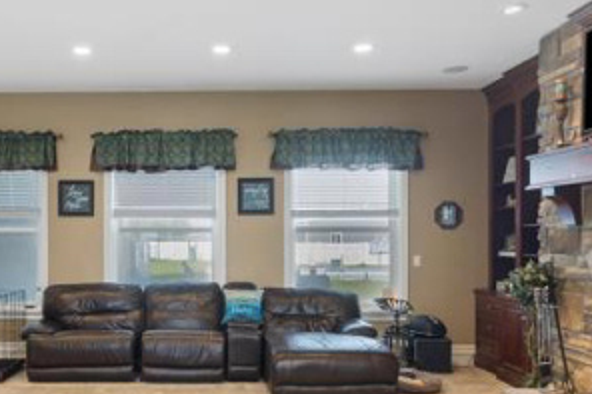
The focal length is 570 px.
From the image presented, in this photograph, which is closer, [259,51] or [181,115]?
[259,51]

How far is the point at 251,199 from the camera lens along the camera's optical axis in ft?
19.5

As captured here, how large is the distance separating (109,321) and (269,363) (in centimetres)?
163

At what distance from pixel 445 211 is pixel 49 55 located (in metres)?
4.13

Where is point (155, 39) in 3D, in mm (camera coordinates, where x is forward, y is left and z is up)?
(4314, 1109, 1195)

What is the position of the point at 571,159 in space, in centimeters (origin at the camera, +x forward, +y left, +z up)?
(415, -170, 22)

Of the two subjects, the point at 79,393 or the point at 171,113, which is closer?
the point at 79,393

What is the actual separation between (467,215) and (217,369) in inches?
121

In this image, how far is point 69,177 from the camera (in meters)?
5.66

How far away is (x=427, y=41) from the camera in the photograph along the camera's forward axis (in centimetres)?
479

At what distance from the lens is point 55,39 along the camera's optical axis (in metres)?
4.16

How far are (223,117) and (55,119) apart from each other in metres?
1.76

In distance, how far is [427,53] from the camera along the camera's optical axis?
5091mm

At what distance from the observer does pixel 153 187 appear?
5.87 m

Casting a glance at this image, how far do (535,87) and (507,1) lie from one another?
4.89 ft

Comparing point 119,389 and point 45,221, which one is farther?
point 45,221

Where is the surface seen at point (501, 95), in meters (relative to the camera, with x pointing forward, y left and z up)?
(6.05, -1.85, 0.94)

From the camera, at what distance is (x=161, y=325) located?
16.9ft

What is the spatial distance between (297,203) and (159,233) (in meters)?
1.49

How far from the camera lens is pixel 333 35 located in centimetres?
451

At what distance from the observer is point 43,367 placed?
4.51m
